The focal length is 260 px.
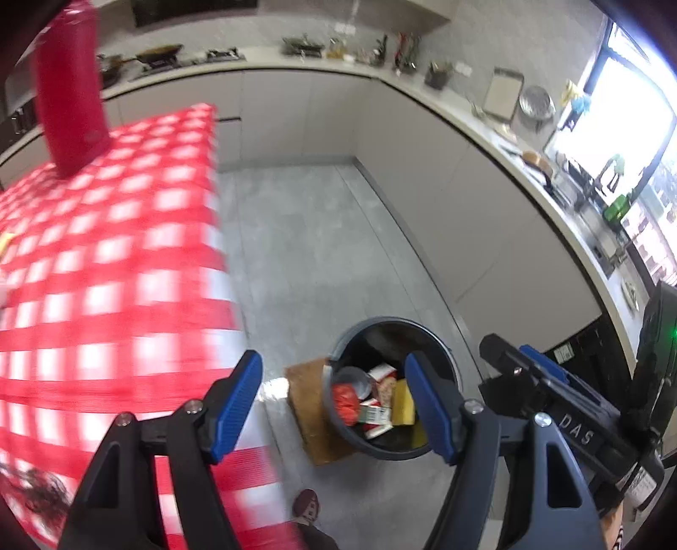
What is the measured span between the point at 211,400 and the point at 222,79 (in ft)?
5.40

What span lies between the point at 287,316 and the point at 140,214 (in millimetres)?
953

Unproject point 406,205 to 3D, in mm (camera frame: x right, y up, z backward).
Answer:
(459, 497, -1453)

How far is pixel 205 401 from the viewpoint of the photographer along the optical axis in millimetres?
78

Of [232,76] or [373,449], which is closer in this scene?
[373,449]

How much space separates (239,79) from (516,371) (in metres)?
1.69

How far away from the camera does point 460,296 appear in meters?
1.20

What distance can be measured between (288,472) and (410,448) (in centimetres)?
67.3

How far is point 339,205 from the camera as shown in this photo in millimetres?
1619

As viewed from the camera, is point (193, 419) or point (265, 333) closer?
point (193, 419)

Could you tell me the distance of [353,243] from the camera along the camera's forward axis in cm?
145.5

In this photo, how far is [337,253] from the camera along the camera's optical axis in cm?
139.4

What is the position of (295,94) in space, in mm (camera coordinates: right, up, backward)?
(-218, 1210, -1266)

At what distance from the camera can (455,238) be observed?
1.15 metres

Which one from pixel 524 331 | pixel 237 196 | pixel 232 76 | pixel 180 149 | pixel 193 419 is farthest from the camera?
pixel 237 196

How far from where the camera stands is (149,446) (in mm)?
59

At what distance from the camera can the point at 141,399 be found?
0.13 meters
